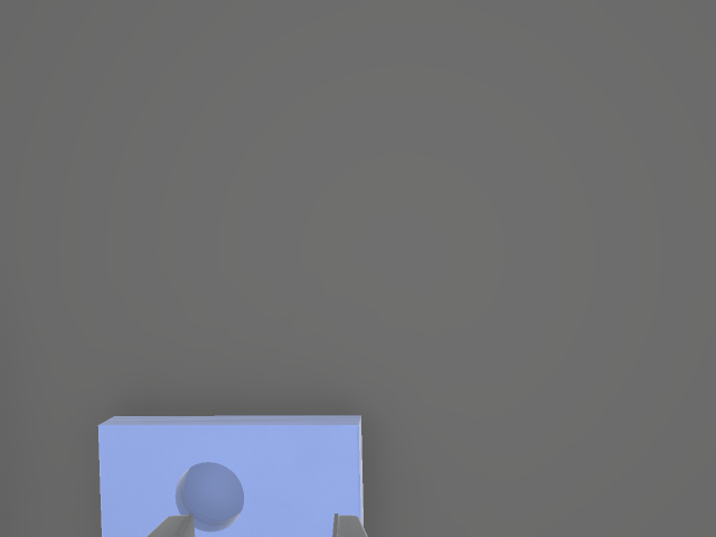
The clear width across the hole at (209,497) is 2 cm.
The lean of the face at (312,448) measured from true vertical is 90°.
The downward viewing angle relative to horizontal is 86°.
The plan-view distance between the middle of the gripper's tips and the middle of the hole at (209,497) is 2 cm.
